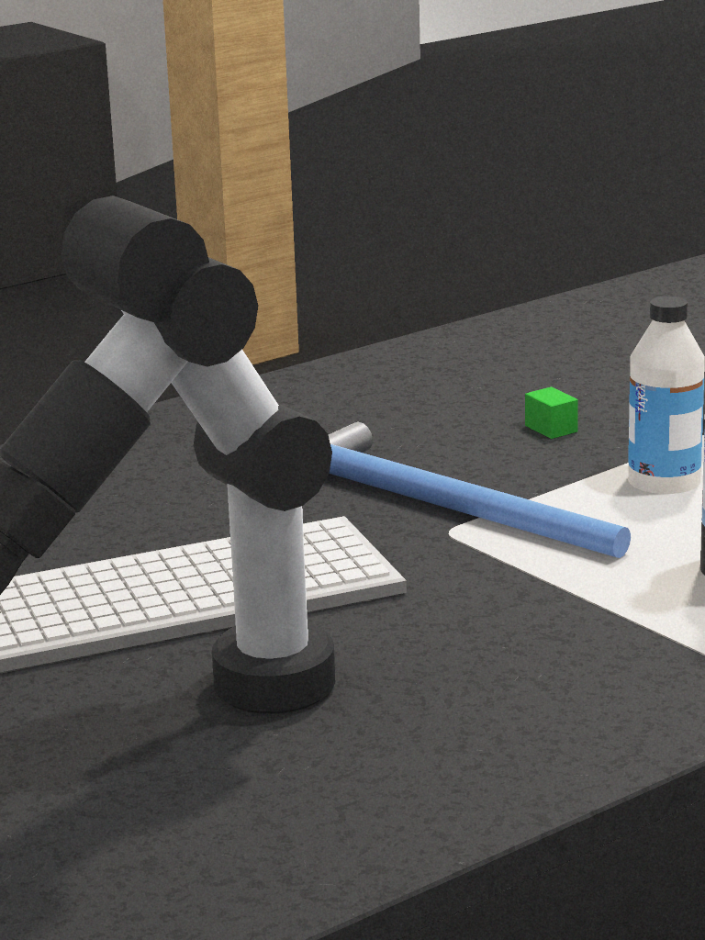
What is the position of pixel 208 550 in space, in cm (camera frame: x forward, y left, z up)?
(166.3, 11.2, -6.3)

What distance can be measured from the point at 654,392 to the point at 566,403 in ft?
0.530

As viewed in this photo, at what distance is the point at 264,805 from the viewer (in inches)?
52.67

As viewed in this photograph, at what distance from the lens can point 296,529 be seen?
142.1cm

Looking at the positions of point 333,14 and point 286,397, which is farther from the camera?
point 333,14

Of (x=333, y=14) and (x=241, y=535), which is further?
(x=333, y=14)

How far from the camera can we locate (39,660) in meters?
1.519

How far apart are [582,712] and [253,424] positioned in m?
0.297

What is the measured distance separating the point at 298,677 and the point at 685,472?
1.546ft

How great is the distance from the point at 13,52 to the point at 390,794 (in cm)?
354.0

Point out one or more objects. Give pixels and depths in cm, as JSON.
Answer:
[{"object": "hammer", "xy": [470, 496], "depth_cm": 172.3}]

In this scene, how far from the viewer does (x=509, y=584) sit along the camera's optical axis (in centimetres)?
162.1

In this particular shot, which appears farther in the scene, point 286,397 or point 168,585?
point 286,397

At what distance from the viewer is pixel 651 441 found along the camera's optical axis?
1753 millimetres

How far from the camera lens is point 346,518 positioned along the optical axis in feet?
5.629

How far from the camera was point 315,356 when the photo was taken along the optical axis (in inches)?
167.30

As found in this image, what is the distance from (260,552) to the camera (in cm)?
141.6

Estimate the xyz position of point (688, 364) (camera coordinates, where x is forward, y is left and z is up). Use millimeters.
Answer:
(1728, -272, 85)
